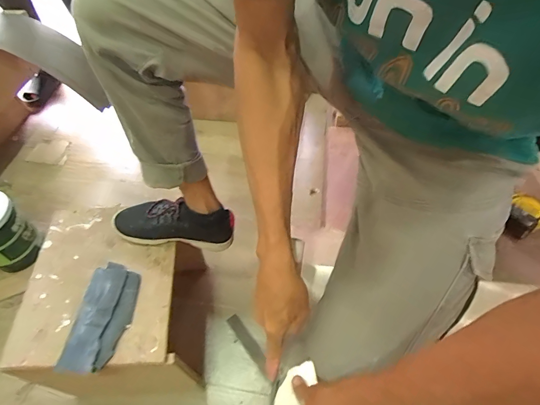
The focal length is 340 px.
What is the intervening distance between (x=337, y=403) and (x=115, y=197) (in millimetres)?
1152

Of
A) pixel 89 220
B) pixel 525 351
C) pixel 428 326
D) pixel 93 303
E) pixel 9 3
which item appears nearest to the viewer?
pixel 525 351

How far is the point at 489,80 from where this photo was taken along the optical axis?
0.751 ft

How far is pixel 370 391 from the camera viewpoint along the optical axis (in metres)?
0.32

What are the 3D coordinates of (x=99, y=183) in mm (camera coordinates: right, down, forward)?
(-677, -74, 1284)

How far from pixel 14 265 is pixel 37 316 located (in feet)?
1.64

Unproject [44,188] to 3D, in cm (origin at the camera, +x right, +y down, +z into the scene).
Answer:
(-87.4, -5.6, 123.3)

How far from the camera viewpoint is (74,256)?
0.71 meters

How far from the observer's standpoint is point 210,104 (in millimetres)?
1432

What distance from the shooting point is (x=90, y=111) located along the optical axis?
1.78 metres

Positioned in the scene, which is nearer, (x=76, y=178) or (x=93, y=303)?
(x=93, y=303)

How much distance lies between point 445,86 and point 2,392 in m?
1.22

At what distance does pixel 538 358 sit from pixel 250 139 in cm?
28.8

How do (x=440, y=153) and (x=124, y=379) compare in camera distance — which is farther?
(x=124, y=379)

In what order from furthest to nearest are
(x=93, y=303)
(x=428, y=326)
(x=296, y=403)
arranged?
1. (x=93, y=303)
2. (x=296, y=403)
3. (x=428, y=326)

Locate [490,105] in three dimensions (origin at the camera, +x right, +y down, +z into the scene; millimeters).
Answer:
(153, -67, 247)

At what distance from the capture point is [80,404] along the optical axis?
2.574 feet

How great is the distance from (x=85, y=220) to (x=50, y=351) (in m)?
0.30

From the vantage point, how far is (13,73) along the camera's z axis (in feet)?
4.13

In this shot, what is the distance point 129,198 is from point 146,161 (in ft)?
2.54

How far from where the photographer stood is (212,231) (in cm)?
71.4

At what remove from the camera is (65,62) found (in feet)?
4.89

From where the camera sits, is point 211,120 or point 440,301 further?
point 211,120
